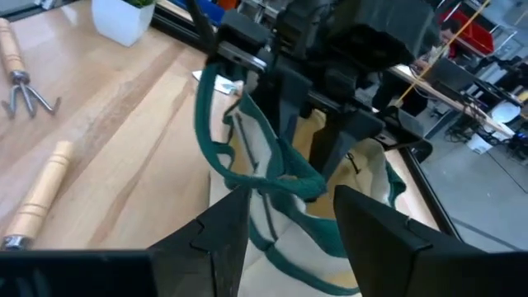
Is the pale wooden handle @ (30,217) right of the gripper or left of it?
left
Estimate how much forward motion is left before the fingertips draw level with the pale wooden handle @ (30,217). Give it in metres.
0.066 metres
